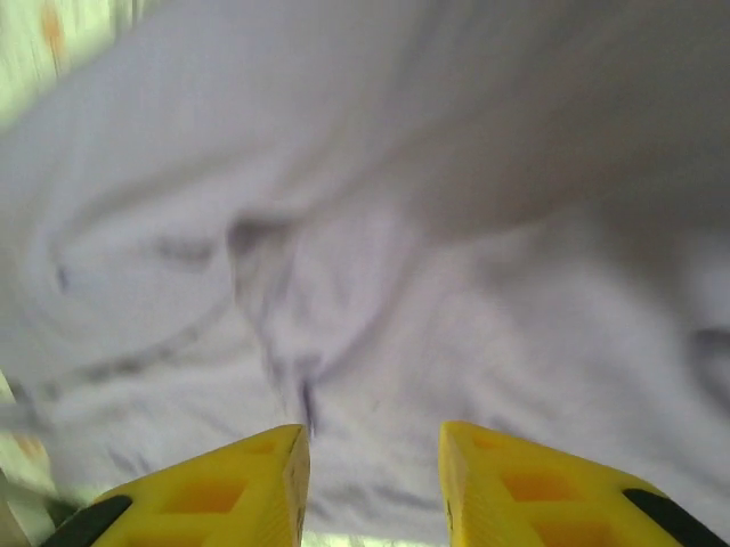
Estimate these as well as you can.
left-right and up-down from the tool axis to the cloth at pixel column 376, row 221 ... Right 3 millimeters and up 21 millimeters.
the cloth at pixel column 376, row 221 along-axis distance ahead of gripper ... 83 millimeters.
